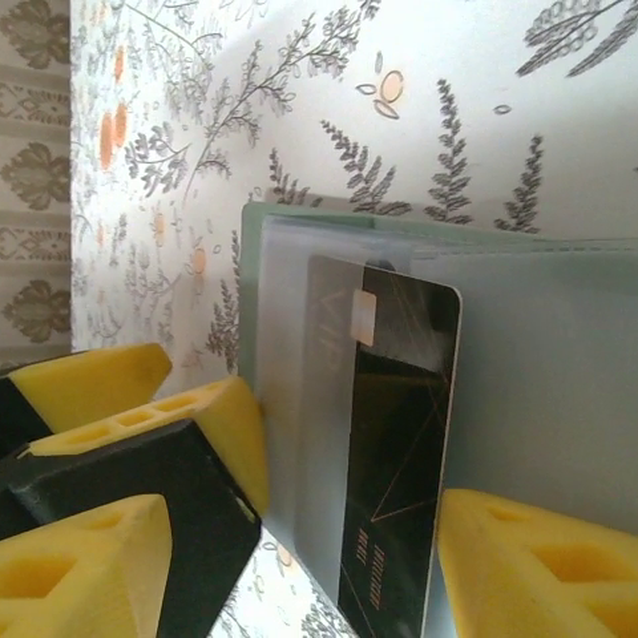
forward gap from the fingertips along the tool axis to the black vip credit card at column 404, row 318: 2.1 cm
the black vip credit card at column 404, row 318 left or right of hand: right
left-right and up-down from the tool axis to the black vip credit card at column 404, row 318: right: 1.9 cm and up: 2.9 cm
